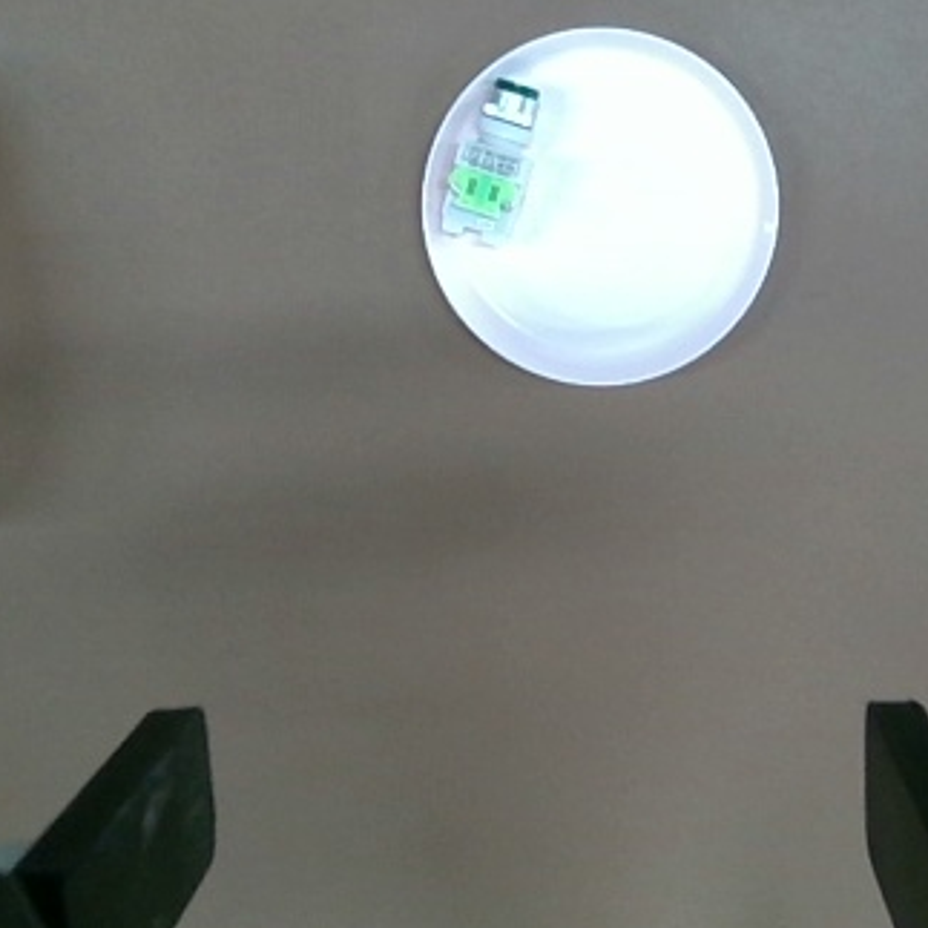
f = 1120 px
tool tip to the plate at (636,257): 0.440 meters
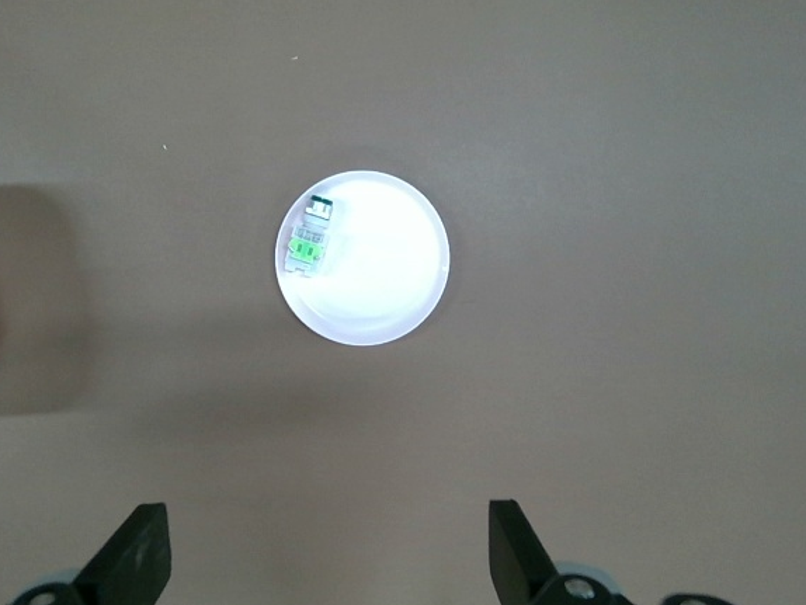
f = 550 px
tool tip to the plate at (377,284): 0.439 meters
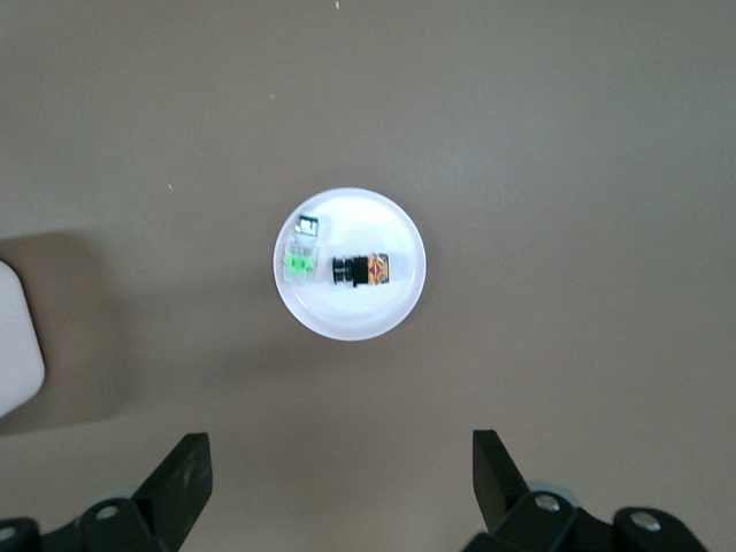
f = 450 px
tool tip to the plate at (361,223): 0.401 meters
